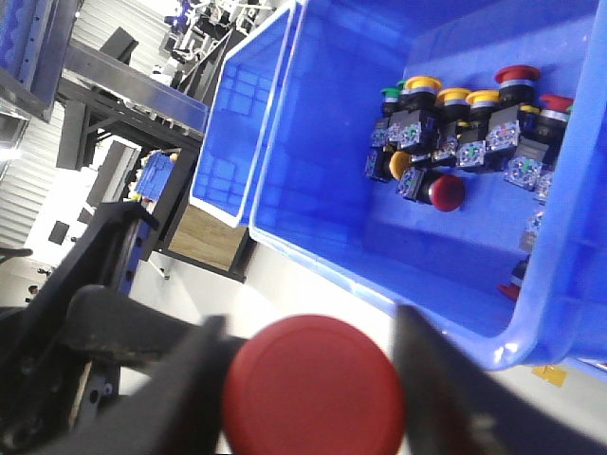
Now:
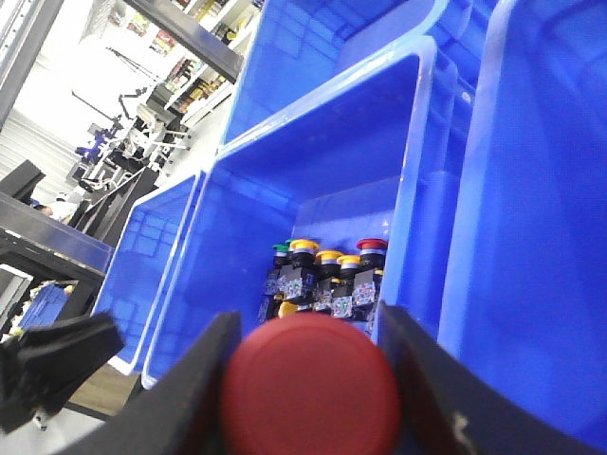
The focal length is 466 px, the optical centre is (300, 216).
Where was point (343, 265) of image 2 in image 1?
[475, 104]
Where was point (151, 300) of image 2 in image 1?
[250, 158]
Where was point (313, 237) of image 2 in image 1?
[432, 76]
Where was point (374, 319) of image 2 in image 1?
[518, 166]
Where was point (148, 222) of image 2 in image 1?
[241, 78]
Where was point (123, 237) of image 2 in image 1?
[218, 95]
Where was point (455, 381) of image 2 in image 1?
on the gripper
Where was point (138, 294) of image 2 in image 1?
[237, 154]
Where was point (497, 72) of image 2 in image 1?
out of view
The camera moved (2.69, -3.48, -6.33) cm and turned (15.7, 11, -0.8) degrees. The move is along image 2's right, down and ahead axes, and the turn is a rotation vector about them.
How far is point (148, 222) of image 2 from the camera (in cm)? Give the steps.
Same point in image 1: (241, 78)
Lens distortion: small
Corrected for the turn = (241, 78) rotated by (-15.7, -11, 0.8) degrees = (152, 206)
Parallax in y = 206 - 222 = -16 px
Pixels from centre = 206 - 216 = -10 px
Depth = (focal length * move down - pixels from centre * move ahead) / parallax = (466 * (-3.48) - (-10) * (-6.33)) / (-16) = (-1621.68 - 63.3) / (-16) = -1684.98 / (-16) = 105.3 cm
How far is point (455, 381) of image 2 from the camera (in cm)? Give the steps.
Same point in image 1: it moves with the camera, so can't triangulate
Depth by eye: about 7.9 cm
